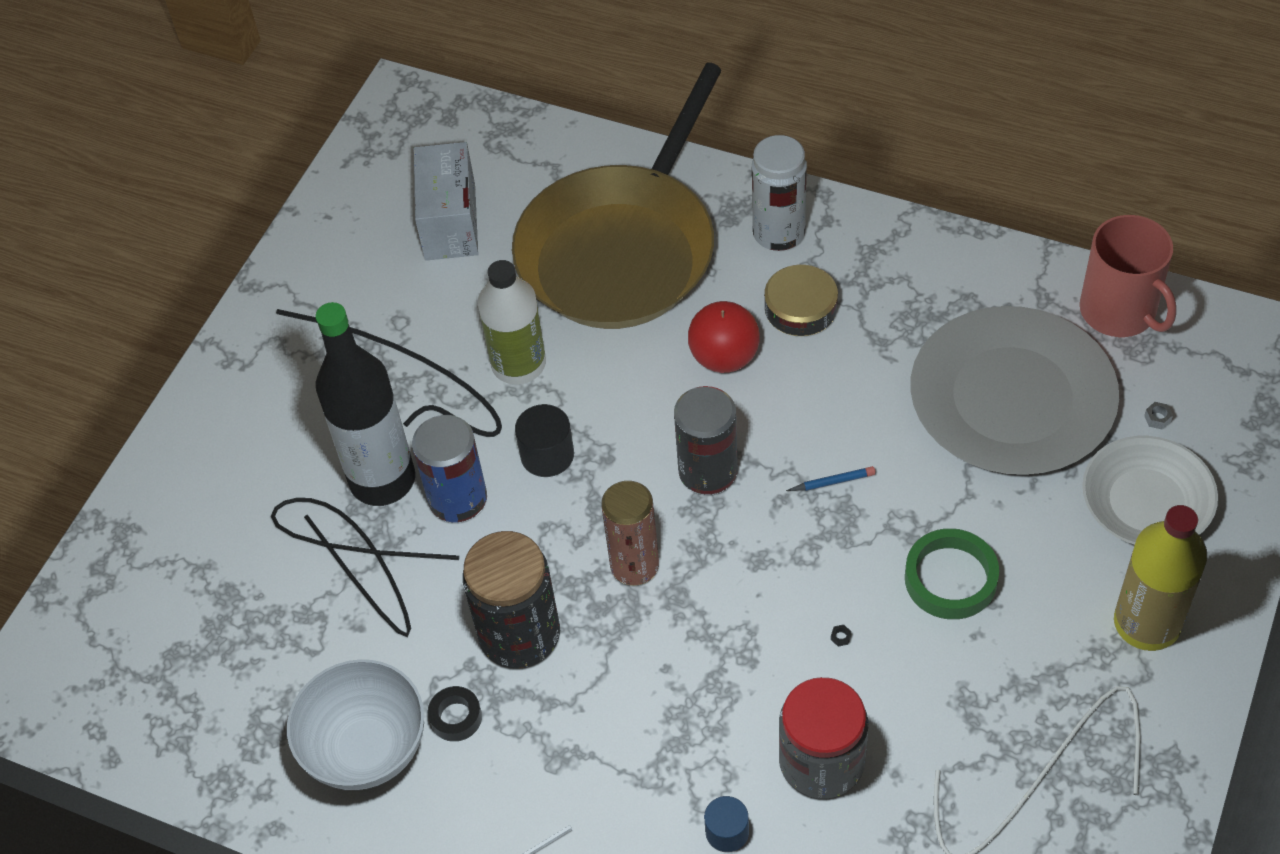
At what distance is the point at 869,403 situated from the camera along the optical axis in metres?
2.178

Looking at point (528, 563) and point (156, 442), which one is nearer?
point (528, 563)

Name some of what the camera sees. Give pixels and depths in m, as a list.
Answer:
- plate [1146,485]: 2.092 m
- cylinder [726,824]: 1.865 m

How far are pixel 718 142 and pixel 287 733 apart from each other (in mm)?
1602

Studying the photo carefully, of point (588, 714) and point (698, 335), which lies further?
point (698, 335)

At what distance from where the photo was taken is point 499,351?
217.4 centimetres

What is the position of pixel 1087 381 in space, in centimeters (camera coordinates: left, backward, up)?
(-50.3, -216.5, 5.1)

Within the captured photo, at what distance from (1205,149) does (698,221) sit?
123.5 centimetres

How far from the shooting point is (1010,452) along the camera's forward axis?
2.119 meters

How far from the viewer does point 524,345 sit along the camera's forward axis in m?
2.166

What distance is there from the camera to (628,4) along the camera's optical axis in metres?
3.433

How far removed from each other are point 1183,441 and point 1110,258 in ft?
0.784

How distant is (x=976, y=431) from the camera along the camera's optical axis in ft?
7.034

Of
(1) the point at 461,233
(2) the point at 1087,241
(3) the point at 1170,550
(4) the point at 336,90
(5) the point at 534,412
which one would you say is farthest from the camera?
(4) the point at 336,90

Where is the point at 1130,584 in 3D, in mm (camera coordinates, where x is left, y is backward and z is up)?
(-489, -1921, -157)

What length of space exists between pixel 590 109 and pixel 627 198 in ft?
3.208

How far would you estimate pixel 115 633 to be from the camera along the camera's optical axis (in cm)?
206.8

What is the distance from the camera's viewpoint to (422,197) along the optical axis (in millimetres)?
2287
